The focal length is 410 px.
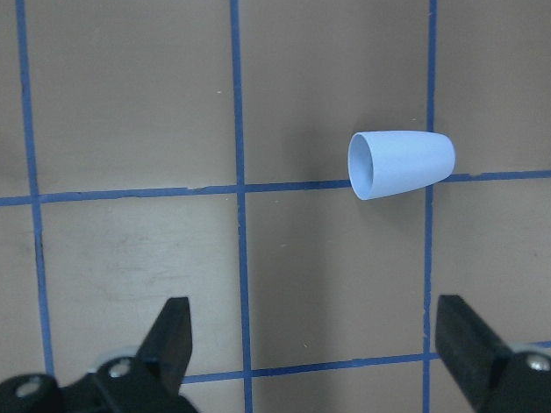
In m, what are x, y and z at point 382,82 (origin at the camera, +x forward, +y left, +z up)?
(0.506, -0.132, 0.153)

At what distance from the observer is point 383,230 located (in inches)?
20.71

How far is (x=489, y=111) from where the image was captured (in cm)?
52.1

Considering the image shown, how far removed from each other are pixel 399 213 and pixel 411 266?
2.84 inches

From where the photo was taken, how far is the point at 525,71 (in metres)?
0.519

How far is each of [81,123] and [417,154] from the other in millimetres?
386

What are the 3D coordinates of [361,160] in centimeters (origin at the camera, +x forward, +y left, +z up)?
(49.8, -10.5, 5.7)

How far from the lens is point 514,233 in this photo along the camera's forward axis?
0.542m

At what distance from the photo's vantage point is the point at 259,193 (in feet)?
1.665

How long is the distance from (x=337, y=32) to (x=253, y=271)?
311 millimetres

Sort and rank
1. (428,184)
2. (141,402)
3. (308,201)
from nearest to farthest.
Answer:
(141,402) → (428,184) → (308,201)

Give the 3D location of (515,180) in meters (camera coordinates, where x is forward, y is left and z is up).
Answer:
(0.534, -0.316, 0.035)

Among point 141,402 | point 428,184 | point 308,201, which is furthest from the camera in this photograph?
point 308,201

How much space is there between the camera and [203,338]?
0.520m

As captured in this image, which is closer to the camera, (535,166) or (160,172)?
(160,172)

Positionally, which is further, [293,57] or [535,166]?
[535,166]

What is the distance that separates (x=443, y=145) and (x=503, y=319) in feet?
0.885

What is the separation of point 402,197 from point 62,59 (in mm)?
438

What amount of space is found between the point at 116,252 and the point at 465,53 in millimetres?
498

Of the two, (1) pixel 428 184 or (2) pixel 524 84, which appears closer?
(1) pixel 428 184

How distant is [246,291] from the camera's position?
0.519 metres

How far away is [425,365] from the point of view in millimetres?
551

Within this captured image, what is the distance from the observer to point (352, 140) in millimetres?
487
